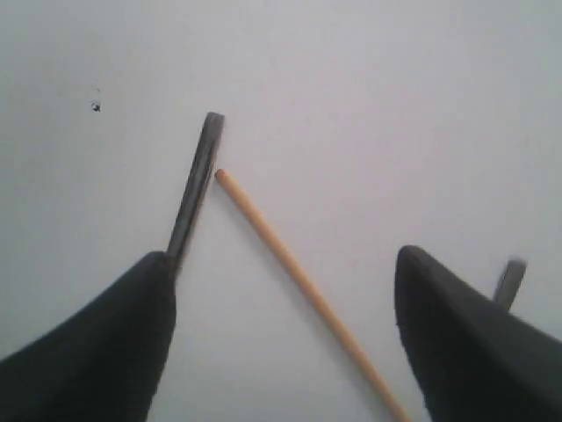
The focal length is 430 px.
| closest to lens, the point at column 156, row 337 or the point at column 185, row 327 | point at column 156, row 337 |
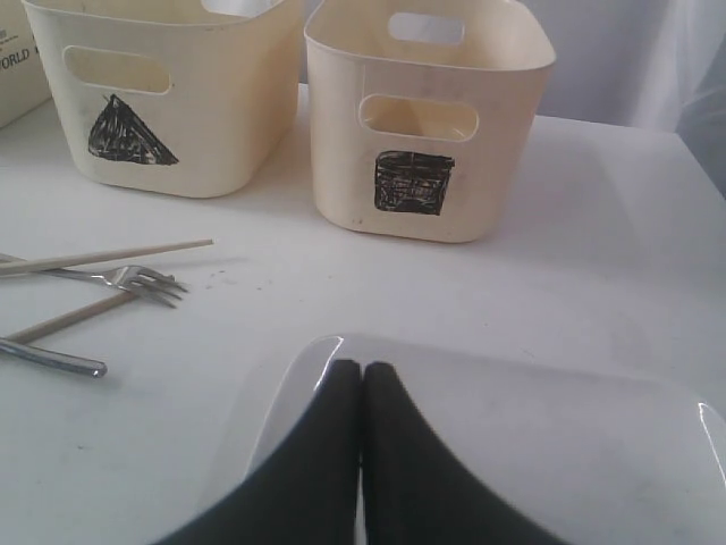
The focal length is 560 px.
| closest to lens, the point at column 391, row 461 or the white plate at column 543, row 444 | point at column 391, row 461 |
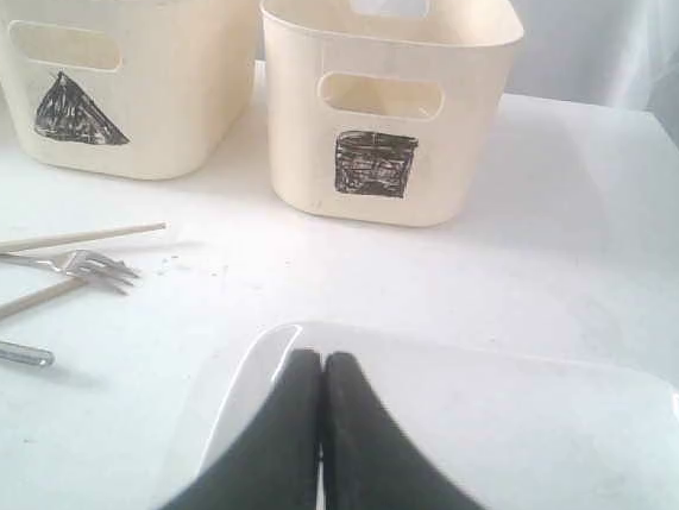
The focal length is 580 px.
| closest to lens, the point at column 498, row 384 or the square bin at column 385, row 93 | point at column 498, row 384 |
